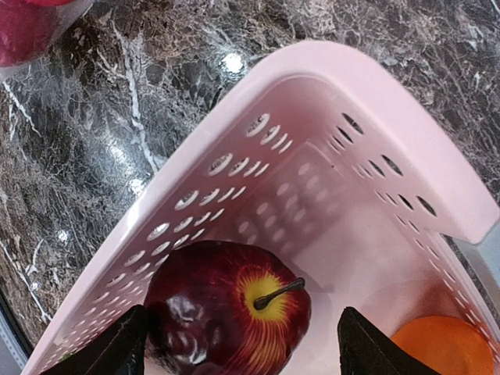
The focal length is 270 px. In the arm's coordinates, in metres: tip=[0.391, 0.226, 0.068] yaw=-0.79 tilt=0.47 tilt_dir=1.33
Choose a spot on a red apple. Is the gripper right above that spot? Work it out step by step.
Red apple: pixel (228, 308)
Going straight down, the gripper lands at: (243, 323)
Offset right in the image ≈ -0.003 m
Offset up in the image ≈ 0.011 m
Image right, in the arm's axes = (cos(yaw), sin(yaw)) = (cos(-0.79), sin(-0.79)) = (0.704, -0.710)
Image up, in the arm's axes = (-sin(yaw), cos(yaw)) = (0.710, 0.704)
Move = offset right × image right + offset up × image up = -0.003 × (0.704, -0.710) + 0.011 × (0.710, 0.704) = (0.006, 0.010) m
New position = tip + move = (0.391, 0.226) + (0.006, 0.010) = (0.397, 0.236) m
Length of the move = √(0.006² + 0.010²) = 0.012 m
Lined up (within 0.02 m)? 0.012 < 0.02, so yes
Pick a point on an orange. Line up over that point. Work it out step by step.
Orange: pixel (445, 343)
Going straight down, the gripper lands at: (243, 323)
Offset right in the image ≈ 0.093 m
Offset up in the image ≈ -0.019 m
Image right, in the arm's axes = (cos(yaw), sin(yaw)) = (cos(-0.79), sin(-0.79)) = (0.704, -0.710)
Image up, in the arm's axes = (-sin(yaw), cos(yaw)) = (0.710, 0.704)
Move = offset right × image right + offset up × image up = 0.093 × (0.704, -0.710) + (-0.019) × (0.710, 0.704) = (0.052, -0.079) m
New position = tip + move = (0.391, 0.226) + (0.052, -0.079) = (0.443, 0.147) m
Length of the move = √(0.052² + (-0.079)²) = 0.095 m
Lined up to begin with (within 0.02 m)? 0.095 ≥ 0.02, so no
